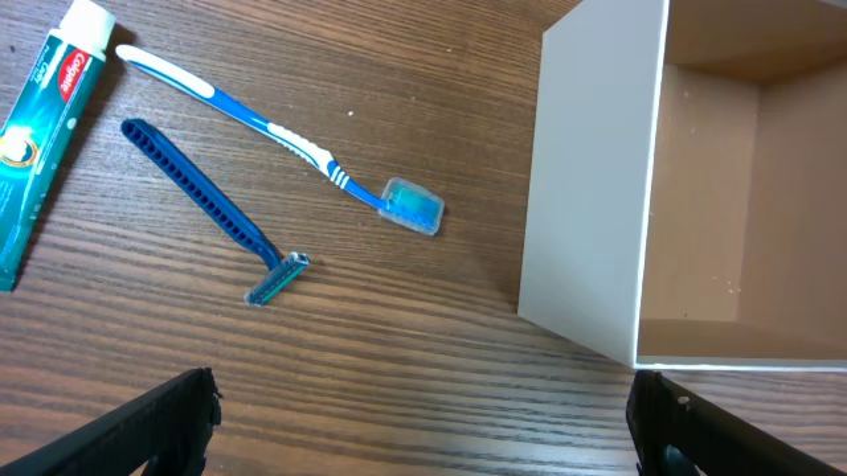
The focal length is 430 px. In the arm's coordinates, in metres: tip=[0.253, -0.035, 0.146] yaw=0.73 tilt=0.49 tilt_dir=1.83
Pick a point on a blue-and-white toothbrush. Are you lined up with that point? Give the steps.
Blue-and-white toothbrush: pixel (410, 205)
Spot straight below the gripper: (357, 291)
Error right in the image: about 0.027 m
Error up in the image: about 0.050 m
Image right, in the arm's axes = (cos(yaw), sin(yaw)) = (cos(0.73), sin(0.73)) = (0.745, 0.667)
Image up, in the arm's axes = (-sin(yaw), cos(yaw)) = (-0.667, 0.745)
Move = error right * image right + error up * image up = 0.027 * (0.745, 0.667) + 0.050 * (-0.667, 0.745) = (-0.013, 0.055) m
Goal = tip + move = (0.253, -0.035) + (-0.013, 0.055) = (0.240, 0.020) m
Length of the move = sqrt((-0.013)^2 + 0.055^2) = 0.057 m
Lined up (within 0.02 m)? 0.057 >= 0.02, so no
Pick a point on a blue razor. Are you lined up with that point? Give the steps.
Blue razor: pixel (142, 134)
Spot straight below the gripper: (357, 291)
Error right in the image: about -0.110 m
Error up in the image: about 0.084 m
Image right, in the arm's axes = (cos(yaw), sin(yaw)) = (cos(0.73), sin(0.73)) = (0.745, 0.667)
Image up, in the arm's axes = (-sin(yaw), cos(yaw)) = (-0.667, 0.745)
Move = error right * image right + error up * image up = -0.110 * (0.745, 0.667) + 0.084 * (-0.667, 0.745) = (-0.138, -0.011) m
Goal = tip + move = (0.253, -0.035) + (-0.138, -0.011) = (0.115, -0.046) m
Length of the move = sqrt((-0.138)^2 + (-0.011)^2) = 0.138 m
Lined up (within 0.02 m)? 0.138 >= 0.02, so no
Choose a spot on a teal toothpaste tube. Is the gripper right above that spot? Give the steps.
Teal toothpaste tube: pixel (36, 131)
Spot straight below the gripper: (357, 291)
Error right in the image: about -0.150 m
Error up in the image: about 0.080 m
Image right, in the arm's axes = (cos(yaw), sin(yaw)) = (cos(0.73), sin(0.73)) = (0.745, 0.667)
Image up, in the arm's axes = (-sin(yaw), cos(yaw)) = (-0.667, 0.745)
Move = error right * image right + error up * image up = -0.150 * (0.745, 0.667) + 0.080 * (-0.667, 0.745) = (-0.165, -0.040) m
Goal = tip + move = (0.253, -0.035) + (-0.165, -0.040) = (0.088, -0.075) m
Length of the move = sqrt((-0.165)^2 + (-0.040)^2) = 0.170 m
Lined up (within 0.02 m)? 0.170 >= 0.02, so no
